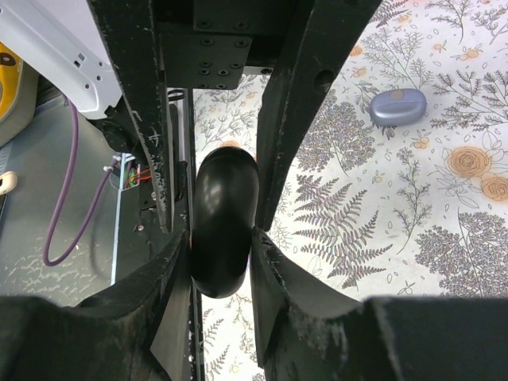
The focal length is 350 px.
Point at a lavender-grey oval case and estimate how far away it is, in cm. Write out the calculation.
Location: (397, 106)
Edge pixels: (397, 90), (397, 125)
Apparent span = 125 − 90 = 35 px
Actual span ≈ 4.4 cm
Distance = focal length × actual span ÷ apparent span = 350 × 4.4 ÷ 35 = 44.0 cm
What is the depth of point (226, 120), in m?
0.555
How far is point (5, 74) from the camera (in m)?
0.812
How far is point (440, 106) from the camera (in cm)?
41.7
